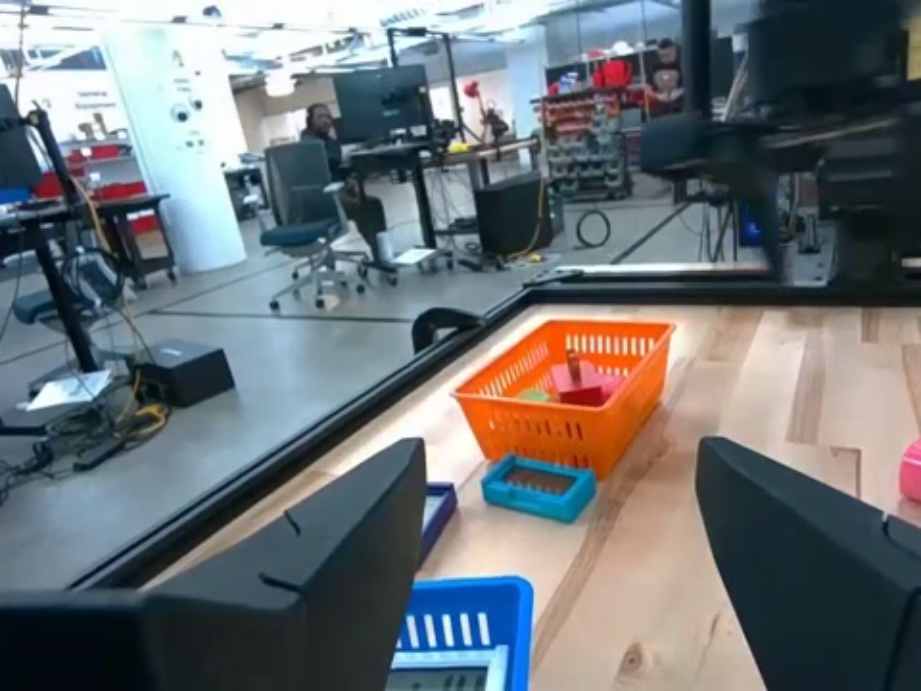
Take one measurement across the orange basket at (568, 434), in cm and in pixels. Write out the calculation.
True span ≈ 12.9 cm
Edge pixels: (476, 374), (654, 404)
Span in the image = √((654 − 476)² + (404 − 374)²) = 181 px
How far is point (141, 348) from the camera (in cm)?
337.6
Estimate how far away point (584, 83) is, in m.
4.97
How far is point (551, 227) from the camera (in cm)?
497.5
